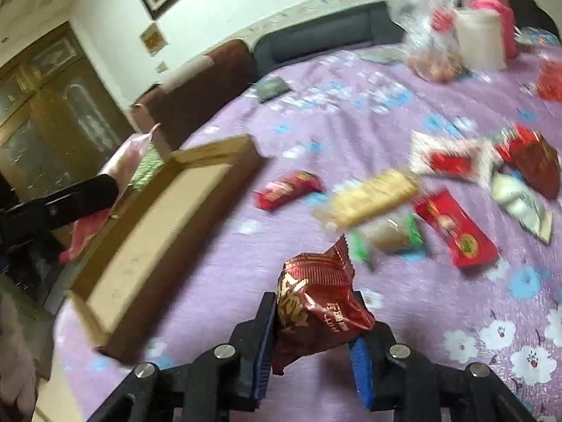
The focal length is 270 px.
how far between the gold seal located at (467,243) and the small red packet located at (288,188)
Approx. 0.168 meters
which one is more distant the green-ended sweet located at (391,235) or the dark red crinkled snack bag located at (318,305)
The green-ended sweet
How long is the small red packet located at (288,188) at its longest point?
Approx. 0.068 meters
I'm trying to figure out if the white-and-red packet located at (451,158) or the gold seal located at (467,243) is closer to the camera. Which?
The gold seal
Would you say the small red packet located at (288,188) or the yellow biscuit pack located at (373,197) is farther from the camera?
The small red packet
